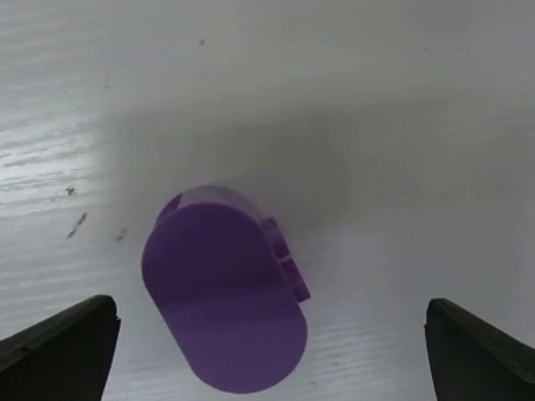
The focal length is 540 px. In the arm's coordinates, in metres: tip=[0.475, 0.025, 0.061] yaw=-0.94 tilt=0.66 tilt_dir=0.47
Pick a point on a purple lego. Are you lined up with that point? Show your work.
Purple lego: at (224, 282)
Spot straight below the gripper: (266, 298)
Gap right in the picture ≈ -0.012 m
Gap up in the picture ≈ 0.005 m
Picture right, in the arm's axes = (cos(yaw), sin(yaw)) = (cos(-0.94), sin(-0.94)) = (0.590, -0.808)
Picture up, in the arm's axes = (-sin(yaw), cos(yaw)) = (0.808, 0.590)
Move = gap right · picture right + gap up · picture up = -0.012 · (0.590, -0.808) + 0.005 · (0.808, 0.590) = (-0.003, 0.013) m
New position = tip + move = (0.475, 0.025) + (-0.003, 0.013) = (0.472, 0.038) m
Length of the move = √((-0.003)² + 0.013²) = 0.013 m
Lined up (within 0.02 m)? 0.013 < 0.02, so yes
